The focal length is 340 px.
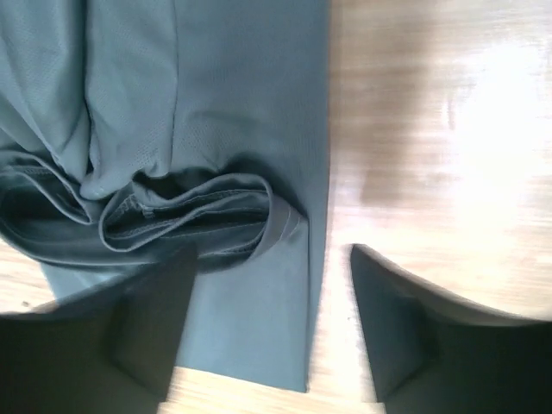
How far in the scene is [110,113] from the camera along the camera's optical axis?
0.165 meters

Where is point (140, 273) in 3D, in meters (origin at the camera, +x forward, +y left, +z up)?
(0.101, 0.041, -0.020)

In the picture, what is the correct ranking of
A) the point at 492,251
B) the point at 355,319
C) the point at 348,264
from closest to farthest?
the point at 492,251
the point at 348,264
the point at 355,319

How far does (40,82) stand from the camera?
15.3cm

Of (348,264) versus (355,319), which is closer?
(348,264)

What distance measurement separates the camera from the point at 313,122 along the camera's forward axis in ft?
0.494

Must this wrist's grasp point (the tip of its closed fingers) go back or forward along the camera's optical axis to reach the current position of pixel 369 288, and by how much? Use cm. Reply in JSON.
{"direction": "back", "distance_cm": 2.5}

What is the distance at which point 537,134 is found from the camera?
128mm

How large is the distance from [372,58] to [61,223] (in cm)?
19.3

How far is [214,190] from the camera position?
168 millimetres

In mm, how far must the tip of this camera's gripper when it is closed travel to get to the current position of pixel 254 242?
24

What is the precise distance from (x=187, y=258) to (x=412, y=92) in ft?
0.371

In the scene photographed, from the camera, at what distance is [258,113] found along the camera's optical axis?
153 millimetres

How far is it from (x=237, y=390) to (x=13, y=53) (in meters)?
0.294

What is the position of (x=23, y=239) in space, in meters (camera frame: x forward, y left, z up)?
(0.196, 0.149, -0.019)

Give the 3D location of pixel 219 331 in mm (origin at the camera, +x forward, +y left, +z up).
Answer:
(262, 45, -97)

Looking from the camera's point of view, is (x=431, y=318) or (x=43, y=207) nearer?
(x=431, y=318)

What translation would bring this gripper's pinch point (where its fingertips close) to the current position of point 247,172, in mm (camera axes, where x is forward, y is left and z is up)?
(16, 12, 35)

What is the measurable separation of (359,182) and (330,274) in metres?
0.064

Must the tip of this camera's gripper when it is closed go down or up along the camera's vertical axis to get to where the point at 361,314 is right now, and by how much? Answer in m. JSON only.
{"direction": "down", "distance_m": 0.026}

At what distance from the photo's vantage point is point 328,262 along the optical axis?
193 mm

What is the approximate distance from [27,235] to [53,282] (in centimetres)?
7.9

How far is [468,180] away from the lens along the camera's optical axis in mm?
145

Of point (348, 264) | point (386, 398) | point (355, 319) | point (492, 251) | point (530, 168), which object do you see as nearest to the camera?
point (386, 398)

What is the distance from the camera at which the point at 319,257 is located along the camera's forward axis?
0.630 ft

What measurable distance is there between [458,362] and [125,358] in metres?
0.077

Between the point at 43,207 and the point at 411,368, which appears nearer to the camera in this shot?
the point at 411,368
